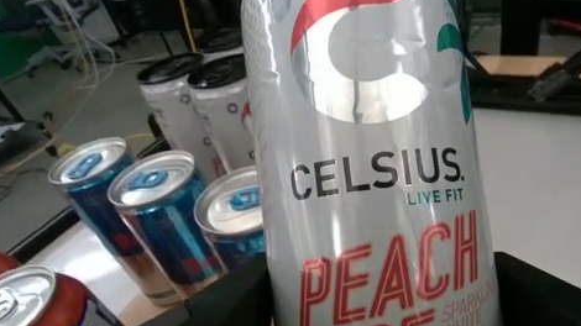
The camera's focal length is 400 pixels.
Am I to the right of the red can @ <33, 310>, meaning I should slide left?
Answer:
Yes
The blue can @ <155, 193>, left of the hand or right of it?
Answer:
Left
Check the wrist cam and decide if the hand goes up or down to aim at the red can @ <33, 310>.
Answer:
Down
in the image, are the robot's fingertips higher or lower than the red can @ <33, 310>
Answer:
Higher
